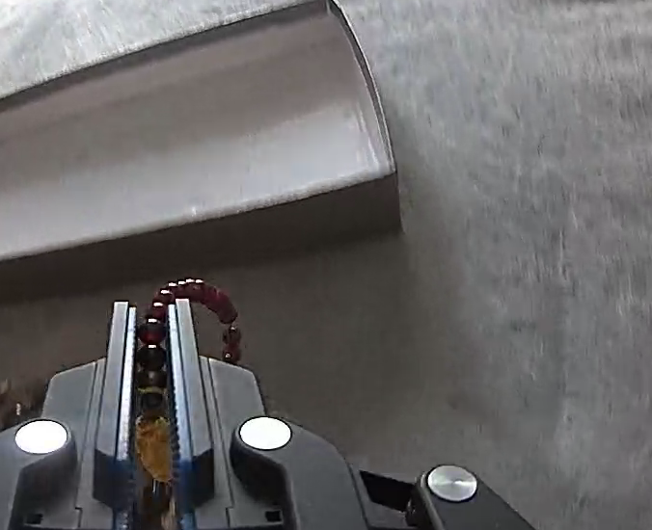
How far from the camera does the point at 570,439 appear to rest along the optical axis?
190mm

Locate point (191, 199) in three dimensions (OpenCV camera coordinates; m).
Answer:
(-0.073, -0.036, 0.318)

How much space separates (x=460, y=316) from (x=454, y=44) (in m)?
0.197

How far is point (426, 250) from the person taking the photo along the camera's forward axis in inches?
10.22

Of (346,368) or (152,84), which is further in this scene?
(152,84)

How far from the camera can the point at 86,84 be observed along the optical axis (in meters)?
0.396

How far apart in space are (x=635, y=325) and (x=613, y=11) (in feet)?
0.768

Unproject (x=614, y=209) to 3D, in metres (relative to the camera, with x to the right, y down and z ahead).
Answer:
(0.133, -0.019, 0.247)

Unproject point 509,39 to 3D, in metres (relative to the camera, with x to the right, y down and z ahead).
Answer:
(0.123, -0.133, 0.344)

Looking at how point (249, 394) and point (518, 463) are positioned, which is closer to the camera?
point (249, 394)

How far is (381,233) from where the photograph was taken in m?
0.271

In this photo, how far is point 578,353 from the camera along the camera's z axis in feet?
0.691

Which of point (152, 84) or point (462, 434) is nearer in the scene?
point (462, 434)

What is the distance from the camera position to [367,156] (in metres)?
0.309

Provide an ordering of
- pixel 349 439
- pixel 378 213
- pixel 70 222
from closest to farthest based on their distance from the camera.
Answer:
pixel 349 439, pixel 378 213, pixel 70 222

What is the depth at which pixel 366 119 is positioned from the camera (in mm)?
325

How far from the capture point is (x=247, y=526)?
0.241 ft

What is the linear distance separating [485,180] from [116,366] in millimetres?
217

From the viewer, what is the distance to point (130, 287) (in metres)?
0.282

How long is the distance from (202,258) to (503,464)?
16.2 centimetres

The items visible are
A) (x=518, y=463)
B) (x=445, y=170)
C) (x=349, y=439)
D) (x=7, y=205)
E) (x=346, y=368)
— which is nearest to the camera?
(x=518, y=463)

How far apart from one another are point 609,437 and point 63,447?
0.180 meters

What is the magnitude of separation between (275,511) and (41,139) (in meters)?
0.403
